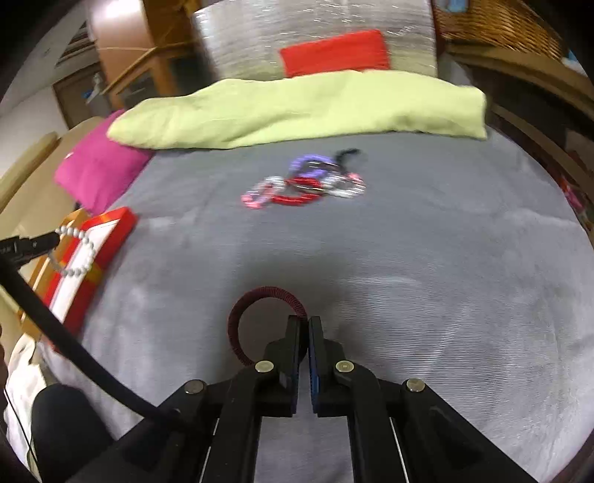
[INFO] the spot at (x=235, y=333) depth estimate: 0.127m
[INFO] closer to camera (the spot at (x=487, y=193) vs the spot at (x=146, y=359)): the spot at (x=146, y=359)
[INFO] depth at the spot at (x=379, y=311): 0.150m
[INFO] closest to lens, the spot at (x=307, y=386) or the spot at (x=380, y=157): the spot at (x=307, y=386)
[INFO] depth reading for the spot at (x=290, y=167): 0.300m
[INFO] point-to-point distance the spot at (x=290, y=167)–the spot at (x=379, y=311): 0.235m
